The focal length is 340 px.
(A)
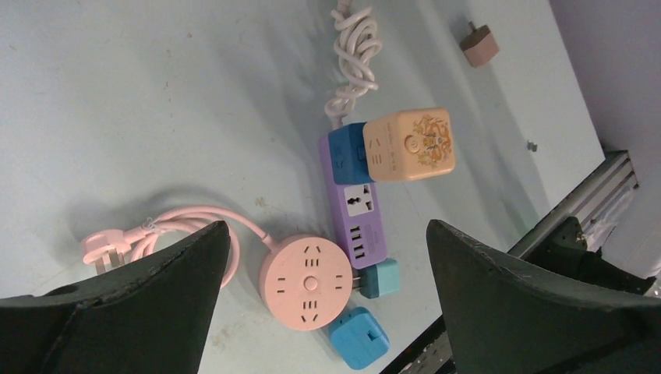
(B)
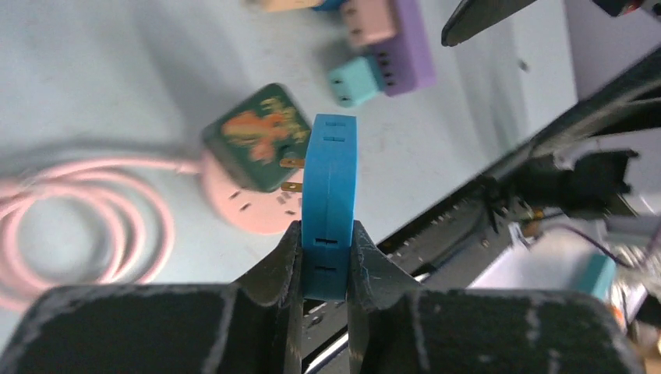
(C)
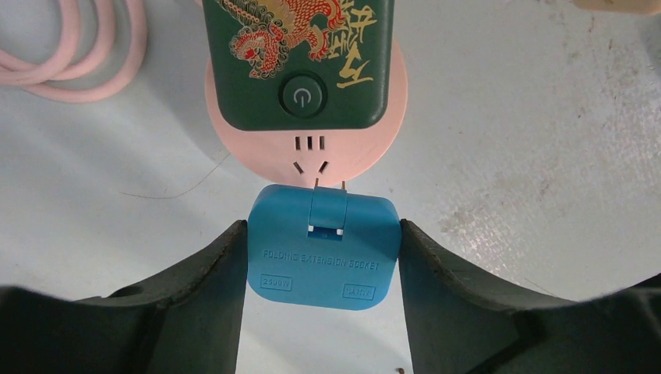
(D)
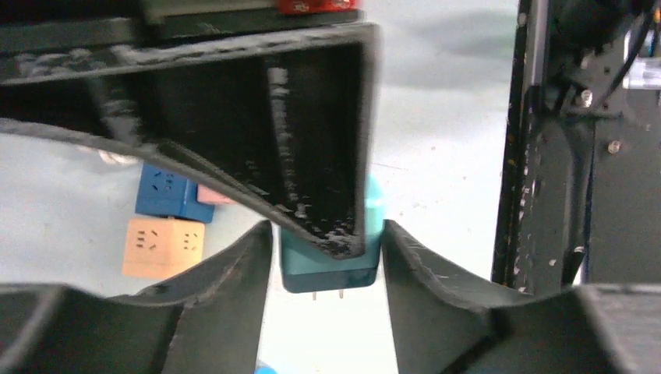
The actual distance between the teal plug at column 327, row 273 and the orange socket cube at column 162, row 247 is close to 24 centimetres.
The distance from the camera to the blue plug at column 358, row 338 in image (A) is 39 centimetres.
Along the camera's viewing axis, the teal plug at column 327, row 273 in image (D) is 14 centimetres out.
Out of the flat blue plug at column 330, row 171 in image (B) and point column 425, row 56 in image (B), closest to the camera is the flat blue plug at column 330, row 171 in image (B).
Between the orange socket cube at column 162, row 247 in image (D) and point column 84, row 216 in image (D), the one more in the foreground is the orange socket cube at column 162, row 247 in image (D).
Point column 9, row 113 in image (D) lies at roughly 7 centimetres from the camera.
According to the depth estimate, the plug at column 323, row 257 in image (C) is 14 centimetres from the camera.
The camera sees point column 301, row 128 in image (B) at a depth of 22 centimetres.
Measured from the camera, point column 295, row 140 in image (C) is 18 centimetres away.
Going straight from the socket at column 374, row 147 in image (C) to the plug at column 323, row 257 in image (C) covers 7 centimetres.
